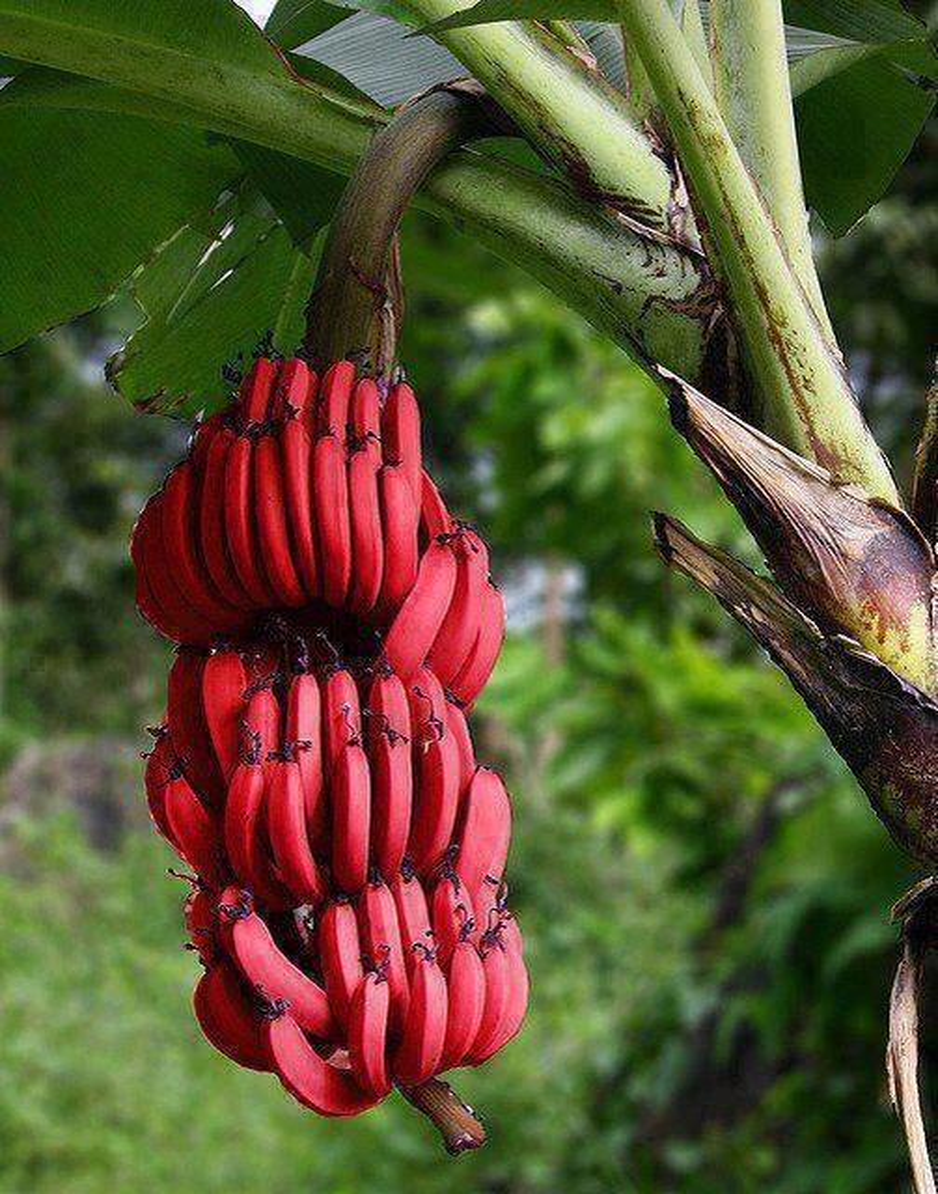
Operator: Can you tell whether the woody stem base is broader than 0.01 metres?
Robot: Yep
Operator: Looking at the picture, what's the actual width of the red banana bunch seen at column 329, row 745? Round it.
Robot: ~0.2 metres
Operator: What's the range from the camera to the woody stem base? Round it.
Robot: ~1.8 metres
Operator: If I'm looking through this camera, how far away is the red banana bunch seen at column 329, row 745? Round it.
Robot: ~1.8 metres
